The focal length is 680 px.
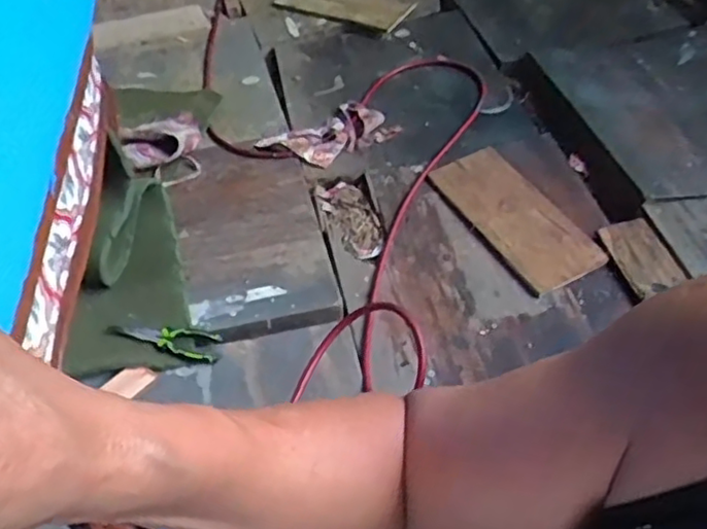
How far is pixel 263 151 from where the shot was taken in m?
1.58

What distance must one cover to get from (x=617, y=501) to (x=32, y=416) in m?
0.20

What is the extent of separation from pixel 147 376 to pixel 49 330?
0.41 metres

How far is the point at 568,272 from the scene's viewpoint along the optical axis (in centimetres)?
131.3

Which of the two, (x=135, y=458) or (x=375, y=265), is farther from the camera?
(x=375, y=265)

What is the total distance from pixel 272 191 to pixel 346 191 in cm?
16.7

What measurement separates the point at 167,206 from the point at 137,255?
175 mm

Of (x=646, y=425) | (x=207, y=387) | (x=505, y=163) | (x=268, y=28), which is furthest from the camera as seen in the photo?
(x=268, y=28)

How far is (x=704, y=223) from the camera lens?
136.6 centimetres

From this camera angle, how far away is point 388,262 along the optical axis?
4.533 ft

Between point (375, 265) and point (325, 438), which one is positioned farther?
point (375, 265)

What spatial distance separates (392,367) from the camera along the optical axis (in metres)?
1.20

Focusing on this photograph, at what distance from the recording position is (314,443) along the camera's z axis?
30.4cm

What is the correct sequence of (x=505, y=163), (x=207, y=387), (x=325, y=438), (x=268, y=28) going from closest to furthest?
(x=325, y=438) → (x=207, y=387) → (x=505, y=163) → (x=268, y=28)

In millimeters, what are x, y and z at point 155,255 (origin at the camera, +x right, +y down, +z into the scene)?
(-385, -17, 1318)

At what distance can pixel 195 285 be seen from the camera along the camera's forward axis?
1.30m

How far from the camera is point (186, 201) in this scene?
1.47 m

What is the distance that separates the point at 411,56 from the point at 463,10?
0.32 metres

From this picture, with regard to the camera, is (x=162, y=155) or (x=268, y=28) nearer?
(x=162, y=155)

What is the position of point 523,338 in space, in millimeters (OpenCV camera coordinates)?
(313, 136, 1254)

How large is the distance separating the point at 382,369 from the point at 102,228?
564 millimetres

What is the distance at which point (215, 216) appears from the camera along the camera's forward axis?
4.737 ft

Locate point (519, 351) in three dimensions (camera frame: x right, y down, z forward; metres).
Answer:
(0.301, 0.158, 1.230)
